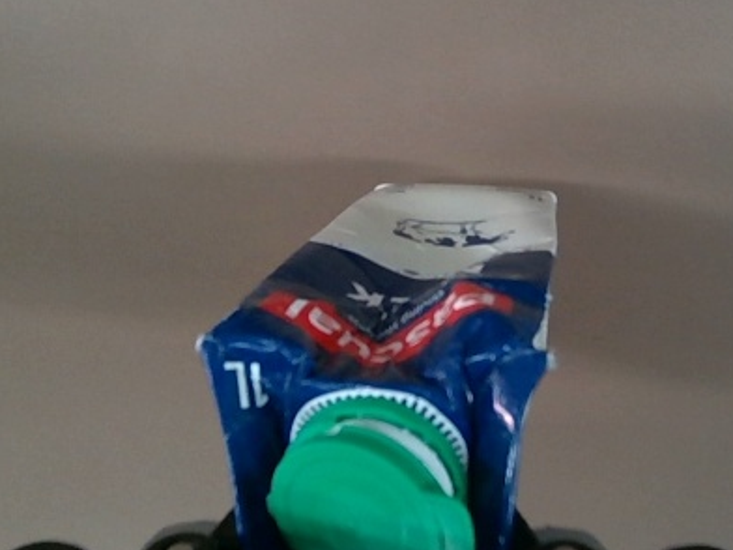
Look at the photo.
Question: Distance of the green cap at pixel (373,500) from the lens? No need to be exact. Reply in plain English.
Answer: Maybe 105 mm.

Question: What's the camera's distance to point (702,259)? No need to be exact. Reply in plain English.
Answer: I'd estimate 364 mm.

Question: If I drew a straight line from the green cap at pixel (373,500) to point (674,79), how long would it be? No need to be exact. Reply in plain English.
Answer: Best guess: 300 mm.

Question: Taking 700 mm as the threshold, is point (674,79) beyond it from the camera?
Answer: No

Question: What is the distance between point (666,92) and point (285,358), measured point to point? No need to be exact. Reply in plain English.
Answer: Somewhere around 293 mm.

